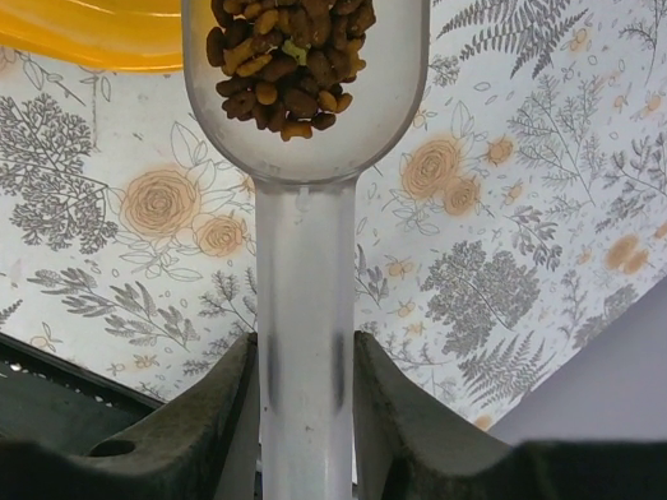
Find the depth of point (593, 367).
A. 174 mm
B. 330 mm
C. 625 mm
C.
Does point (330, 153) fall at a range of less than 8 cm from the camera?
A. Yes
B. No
B.
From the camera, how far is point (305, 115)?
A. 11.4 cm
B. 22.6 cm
A.
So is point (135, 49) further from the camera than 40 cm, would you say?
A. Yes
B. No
B.
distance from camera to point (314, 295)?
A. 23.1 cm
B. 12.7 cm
B.
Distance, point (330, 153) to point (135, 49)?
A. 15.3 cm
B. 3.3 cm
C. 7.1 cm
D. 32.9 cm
A.
